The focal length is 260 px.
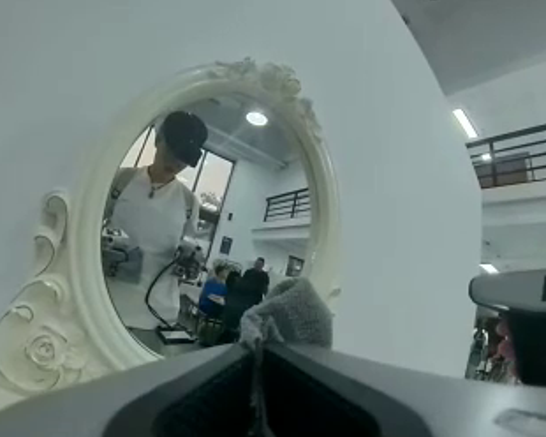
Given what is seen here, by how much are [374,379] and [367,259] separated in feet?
2.285

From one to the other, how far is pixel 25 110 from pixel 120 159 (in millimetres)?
176

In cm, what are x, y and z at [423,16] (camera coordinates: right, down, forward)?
(248.2, -320.6, 341.4)

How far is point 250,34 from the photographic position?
21.63 inches

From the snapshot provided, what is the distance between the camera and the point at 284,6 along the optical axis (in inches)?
24.67

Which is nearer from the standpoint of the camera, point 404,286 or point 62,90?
point 62,90

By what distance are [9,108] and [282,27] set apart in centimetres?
63.7

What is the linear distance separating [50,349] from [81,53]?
0.486 m

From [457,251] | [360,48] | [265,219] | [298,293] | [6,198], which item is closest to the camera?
[298,293]

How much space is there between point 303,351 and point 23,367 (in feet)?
1.466

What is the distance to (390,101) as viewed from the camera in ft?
2.966

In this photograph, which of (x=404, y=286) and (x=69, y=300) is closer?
(x=69, y=300)

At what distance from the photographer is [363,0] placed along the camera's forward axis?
3.054 feet

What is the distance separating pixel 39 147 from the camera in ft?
1.013

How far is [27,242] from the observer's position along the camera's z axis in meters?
0.294

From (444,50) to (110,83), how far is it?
203.01 inches

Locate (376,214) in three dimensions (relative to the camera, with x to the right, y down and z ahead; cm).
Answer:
(30.3, -1.3, 76.7)

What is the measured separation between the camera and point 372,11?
3.150 feet

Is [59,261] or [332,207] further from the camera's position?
[332,207]

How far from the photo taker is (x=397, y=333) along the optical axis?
827 mm

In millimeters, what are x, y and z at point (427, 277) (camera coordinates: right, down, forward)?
(611, 232, 980)

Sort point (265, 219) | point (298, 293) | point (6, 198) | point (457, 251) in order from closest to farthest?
point (298, 293) → point (6, 198) → point (265, 219) → point (457, 251)

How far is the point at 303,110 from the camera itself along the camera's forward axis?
0.590m
